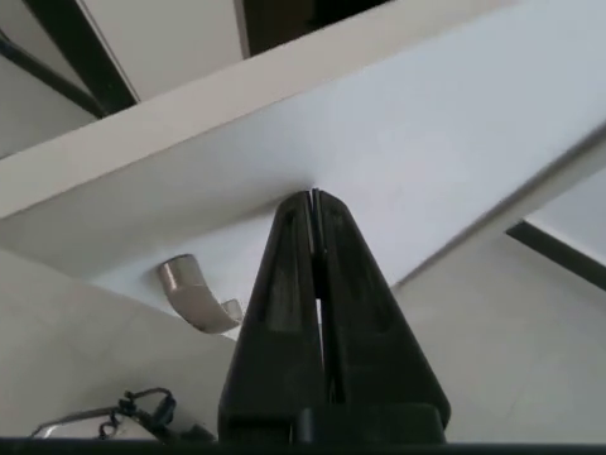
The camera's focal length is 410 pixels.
Give me the depth of the spot at pixel (331, 152). Measure in millimeters. Return JSON.
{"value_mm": 158}
what's the real distance the spot at pixel (288, 137) to the spot at pixel (162, 257)
Measure in millimeters. Return JSON.
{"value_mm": 77}
Which is farther from the spot the photo was taken from, the spot at pixel (162, 257) or the spot at pixel (236, 148)? Return JSON.
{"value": "spot at pixel (162, 257)"}
Is it the spot at pixel (288, 137) or the spot at pixel (326, 175) that's farther from the camera? Return JSON.
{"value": "spot at pixel (326, 175)"}
